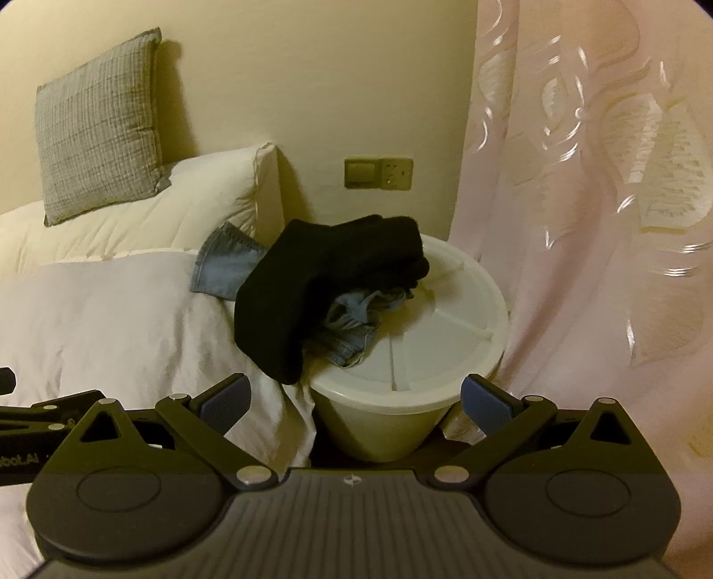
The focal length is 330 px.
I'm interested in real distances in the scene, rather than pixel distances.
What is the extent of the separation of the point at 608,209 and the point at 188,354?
2.197 feet

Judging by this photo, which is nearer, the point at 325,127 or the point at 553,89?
the point at 553,89

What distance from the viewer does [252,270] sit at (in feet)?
1.921

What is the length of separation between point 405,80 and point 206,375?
0.719 meters

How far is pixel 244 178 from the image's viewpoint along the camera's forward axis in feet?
2.036

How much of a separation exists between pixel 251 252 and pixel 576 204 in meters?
0.616

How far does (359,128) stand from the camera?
69.8 cm

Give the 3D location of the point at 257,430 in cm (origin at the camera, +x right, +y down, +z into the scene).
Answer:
(-15.7, 20.0, 48.3)

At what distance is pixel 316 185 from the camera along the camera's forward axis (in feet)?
2.615

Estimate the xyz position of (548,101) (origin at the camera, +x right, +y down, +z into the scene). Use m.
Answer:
(0.283, -0.298, 0.359)

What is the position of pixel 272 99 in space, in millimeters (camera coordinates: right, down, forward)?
(-190, -460, 624)

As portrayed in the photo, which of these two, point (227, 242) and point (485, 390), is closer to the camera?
point (485, 390)

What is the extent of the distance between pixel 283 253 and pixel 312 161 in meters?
0.322

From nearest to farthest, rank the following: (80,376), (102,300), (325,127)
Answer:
(80,376)
(102,300)
(325,127)

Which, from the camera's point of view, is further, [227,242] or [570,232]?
[227,242]

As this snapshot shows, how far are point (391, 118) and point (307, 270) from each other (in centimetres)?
48.2

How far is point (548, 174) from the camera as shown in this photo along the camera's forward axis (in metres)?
0.383

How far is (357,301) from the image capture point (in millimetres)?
482

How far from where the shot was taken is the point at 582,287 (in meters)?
0.429

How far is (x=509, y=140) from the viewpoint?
49.4 centimetres

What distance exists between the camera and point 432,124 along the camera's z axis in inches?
27.38

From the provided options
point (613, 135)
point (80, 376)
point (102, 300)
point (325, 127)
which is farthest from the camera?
point (325, 127)

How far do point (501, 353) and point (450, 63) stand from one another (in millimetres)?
640
